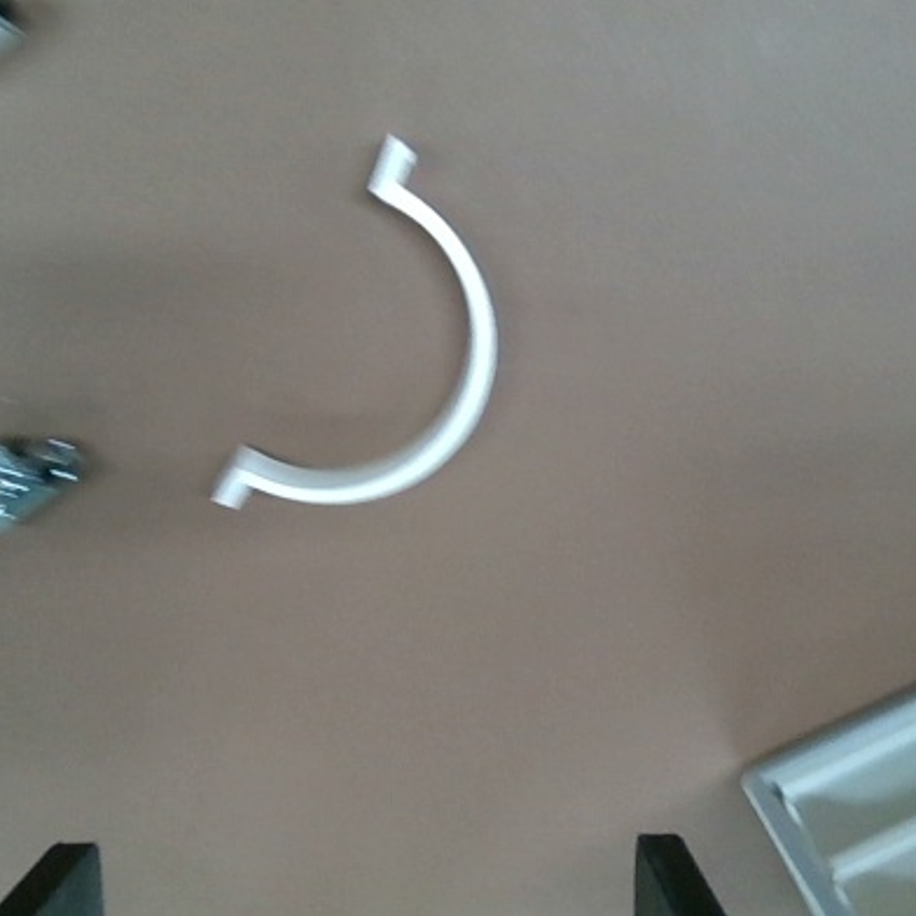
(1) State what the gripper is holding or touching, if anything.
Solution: The gripper doesn't appear to be holding or touching anything.
(2) If we only count the gripper's forward direction, how far is the curved strip near x=480, y=370 from the fingertips in cm?
Solution: 28.9 centimetres
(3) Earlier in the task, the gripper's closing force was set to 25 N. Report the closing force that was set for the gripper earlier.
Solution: The gripper's closing force was set to 25 N.
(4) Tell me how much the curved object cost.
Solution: The photo can't show what the curved object cost, so I can't tell.
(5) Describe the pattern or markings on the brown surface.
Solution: The brown surface looks mostly plain, with only soft shadows and no clear pattern.
(6) How far left/right must the TCP travel to sit in line with the curved strip near x=480, y=370 in cm?
Solution: right: 3.4 centimetres
